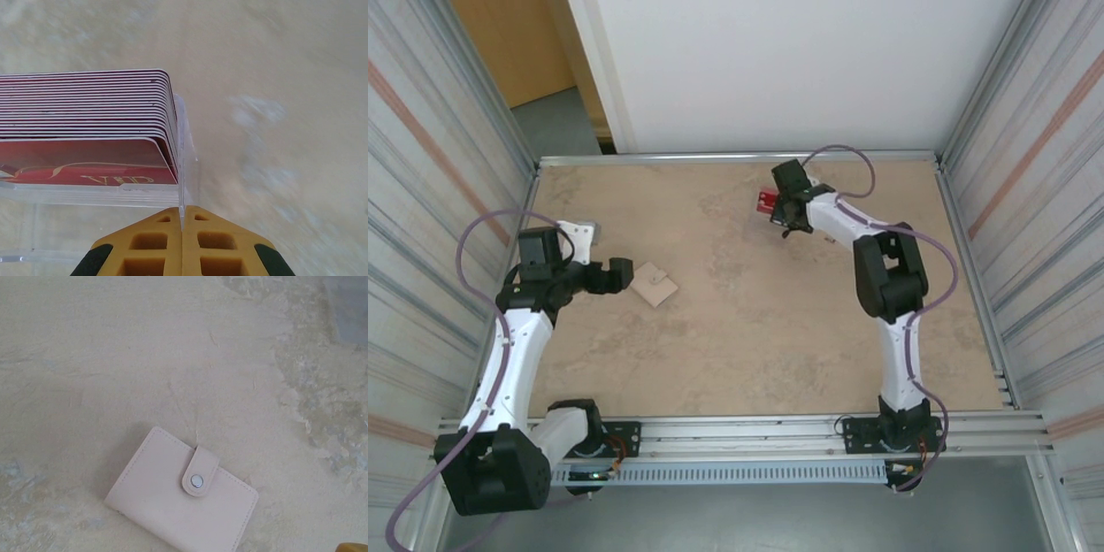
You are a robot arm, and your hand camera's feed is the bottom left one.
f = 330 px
**Teleop here, how wide is the holder at pixel 182,497 so I can set the jaws? No need to be exact.**
10 cm

**From the camera, how far is the holder at pixel 182,497? No need to be exact.**
26 cm

